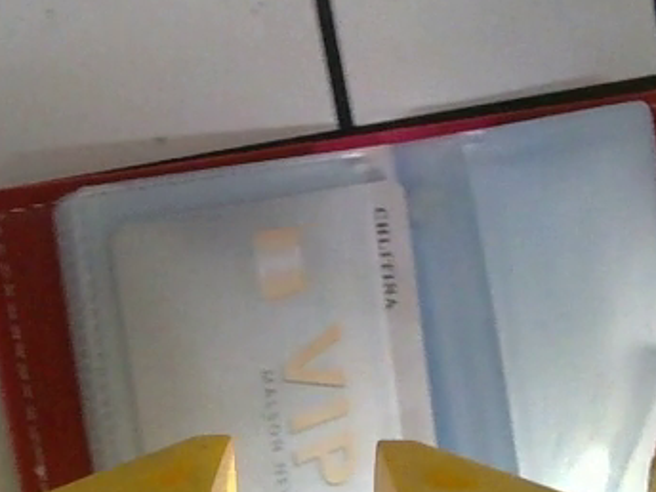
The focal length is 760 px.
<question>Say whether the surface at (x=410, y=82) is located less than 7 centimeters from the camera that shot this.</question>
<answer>nope</answer>
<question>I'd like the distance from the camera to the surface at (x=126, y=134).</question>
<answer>Approximately 12.0 centimeters.</answer>
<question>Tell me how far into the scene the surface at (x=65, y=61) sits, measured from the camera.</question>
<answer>11.4 centimeters or so.</answer>
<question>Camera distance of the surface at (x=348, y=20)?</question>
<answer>The camera is 14.1 centimeters from the surface at (x=348, y=20).</answer>
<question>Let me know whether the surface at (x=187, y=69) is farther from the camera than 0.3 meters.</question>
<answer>nope</answer>
